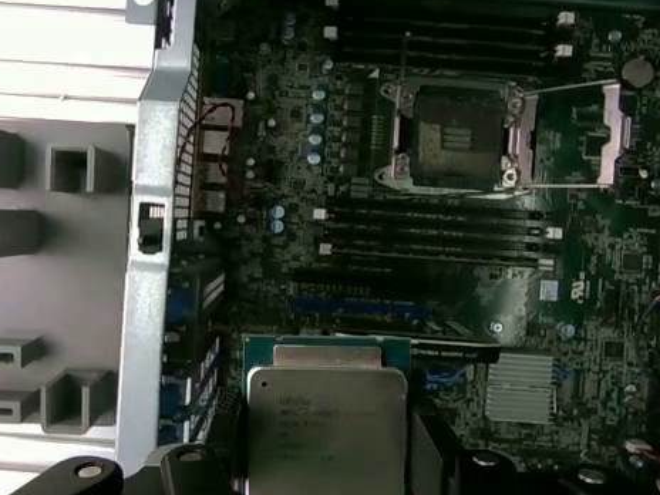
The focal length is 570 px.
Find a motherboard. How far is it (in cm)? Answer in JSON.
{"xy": [445, 182], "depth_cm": 36.9}
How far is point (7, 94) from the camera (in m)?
0.391
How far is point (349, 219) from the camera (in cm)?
36.7
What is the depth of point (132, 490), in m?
0.102
